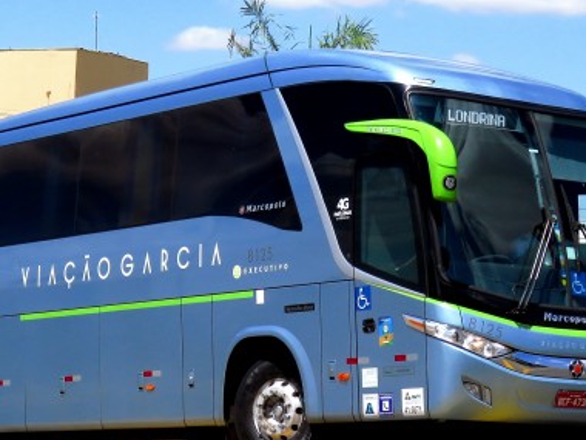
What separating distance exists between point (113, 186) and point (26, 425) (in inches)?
121

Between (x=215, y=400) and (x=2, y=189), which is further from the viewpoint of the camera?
(x=2, y=189)

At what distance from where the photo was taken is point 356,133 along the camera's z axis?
16.7 m

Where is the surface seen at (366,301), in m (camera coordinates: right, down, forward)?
(0.64, 0.71, 16.51)

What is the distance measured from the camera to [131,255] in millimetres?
19168

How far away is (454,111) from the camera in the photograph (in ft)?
55.1

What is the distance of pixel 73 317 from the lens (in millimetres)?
20057

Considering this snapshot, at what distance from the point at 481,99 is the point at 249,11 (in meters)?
38.4

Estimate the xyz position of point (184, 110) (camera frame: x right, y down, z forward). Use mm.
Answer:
(-1081, -1089, 18782)

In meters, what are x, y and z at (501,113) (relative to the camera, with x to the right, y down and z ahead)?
(1.89, -0.96, 17.17)

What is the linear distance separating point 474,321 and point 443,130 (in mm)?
1746

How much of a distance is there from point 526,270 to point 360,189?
5.26ft

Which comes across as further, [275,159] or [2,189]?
[2,189]

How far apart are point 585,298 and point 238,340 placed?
3.25 metres

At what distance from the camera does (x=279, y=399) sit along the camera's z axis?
1729cm

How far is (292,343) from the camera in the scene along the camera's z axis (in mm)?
17142

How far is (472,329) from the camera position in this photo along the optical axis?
1604 centimetres

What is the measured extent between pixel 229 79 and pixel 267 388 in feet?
9.98

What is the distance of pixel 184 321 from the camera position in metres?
18.5

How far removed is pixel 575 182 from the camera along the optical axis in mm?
17253

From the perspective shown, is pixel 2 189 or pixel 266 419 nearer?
pixel 266 419
